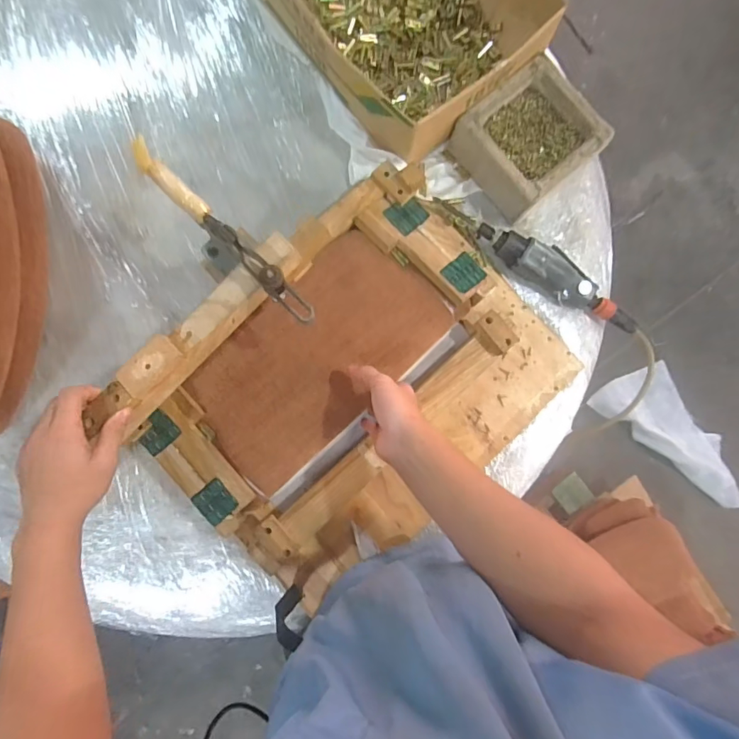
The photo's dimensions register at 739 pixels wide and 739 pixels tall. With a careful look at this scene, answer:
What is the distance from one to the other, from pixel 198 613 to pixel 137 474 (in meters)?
0.22

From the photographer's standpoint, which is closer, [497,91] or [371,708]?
[371,708]

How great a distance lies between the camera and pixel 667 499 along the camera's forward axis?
1.52 meters

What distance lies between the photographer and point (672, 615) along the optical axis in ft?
3.95

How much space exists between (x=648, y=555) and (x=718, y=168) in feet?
4.53

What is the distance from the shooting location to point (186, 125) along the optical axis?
724 mm

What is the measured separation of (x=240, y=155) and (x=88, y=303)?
0.32m

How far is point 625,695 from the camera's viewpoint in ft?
0.80

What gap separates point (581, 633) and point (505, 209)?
574 mm

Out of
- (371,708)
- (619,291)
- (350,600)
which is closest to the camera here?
(371,708)

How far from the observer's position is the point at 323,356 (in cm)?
61.3

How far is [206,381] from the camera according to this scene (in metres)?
0.61

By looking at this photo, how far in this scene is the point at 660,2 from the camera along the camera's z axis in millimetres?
1788

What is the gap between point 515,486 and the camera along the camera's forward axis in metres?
0.70

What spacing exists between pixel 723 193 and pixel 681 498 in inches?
41.75

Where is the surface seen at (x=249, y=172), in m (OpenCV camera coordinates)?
(-0.183, -0.298, 0.723)

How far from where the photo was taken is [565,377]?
710 millimetres

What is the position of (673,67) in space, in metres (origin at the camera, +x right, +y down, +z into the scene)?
(1.073, -1.065, 1.730)

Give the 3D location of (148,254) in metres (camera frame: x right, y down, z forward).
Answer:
(-0.326, -0.168, 0.689)

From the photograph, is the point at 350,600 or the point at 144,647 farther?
the point at 144,647

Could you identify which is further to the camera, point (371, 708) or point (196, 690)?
point (196, 690)

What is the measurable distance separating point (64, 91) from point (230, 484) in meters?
0.64

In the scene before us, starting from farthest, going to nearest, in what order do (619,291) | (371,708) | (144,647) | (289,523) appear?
(619,291) → (144,647) → (289,523) → (371,708)
